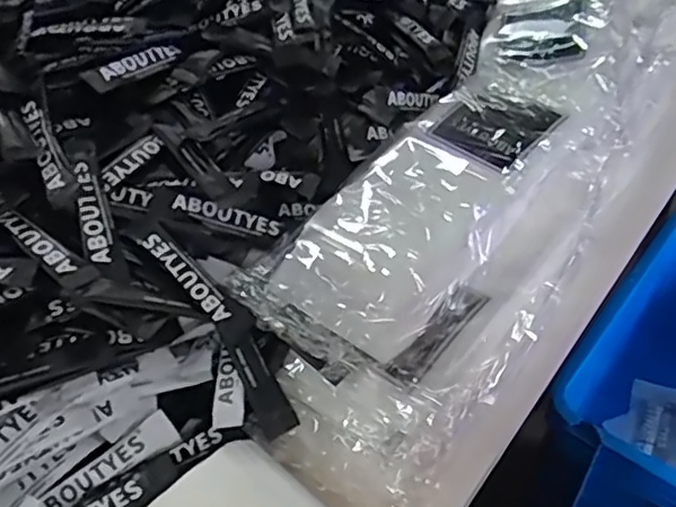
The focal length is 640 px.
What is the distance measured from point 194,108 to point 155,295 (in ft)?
0.614

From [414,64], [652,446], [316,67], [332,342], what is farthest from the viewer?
[652,446]

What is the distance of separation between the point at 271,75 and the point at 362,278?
23.8 cm

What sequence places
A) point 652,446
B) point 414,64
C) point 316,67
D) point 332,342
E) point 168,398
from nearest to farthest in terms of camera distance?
point 332,342, point 168,398, point 316,67, point 414,64, point 652,446

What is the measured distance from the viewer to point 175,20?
1.983 feet

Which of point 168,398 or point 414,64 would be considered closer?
point 168,398

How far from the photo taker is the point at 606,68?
1.915ft

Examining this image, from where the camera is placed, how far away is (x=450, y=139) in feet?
1.814

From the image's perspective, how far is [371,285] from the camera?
0.449m

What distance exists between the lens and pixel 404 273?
1.458 feet

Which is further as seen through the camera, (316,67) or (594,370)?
(594,370)

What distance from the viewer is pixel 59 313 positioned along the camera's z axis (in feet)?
1.504

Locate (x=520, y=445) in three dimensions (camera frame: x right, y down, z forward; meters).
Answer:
(0.188, 0.197, 0.636)

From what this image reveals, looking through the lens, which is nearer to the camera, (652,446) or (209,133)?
(209,133)

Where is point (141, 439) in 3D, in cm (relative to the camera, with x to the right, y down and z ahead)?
(-13.7, 13.1, 45.6)

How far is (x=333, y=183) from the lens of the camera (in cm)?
59.2

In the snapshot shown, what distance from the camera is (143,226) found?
19.28 inches

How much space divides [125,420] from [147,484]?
5.2cm

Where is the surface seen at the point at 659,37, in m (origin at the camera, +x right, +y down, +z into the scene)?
(0.406, -0.272, 0.794)

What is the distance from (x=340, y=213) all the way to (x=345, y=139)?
0.450ft

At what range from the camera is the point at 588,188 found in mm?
595

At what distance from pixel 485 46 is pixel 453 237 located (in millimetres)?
287

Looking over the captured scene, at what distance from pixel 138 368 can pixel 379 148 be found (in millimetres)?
287
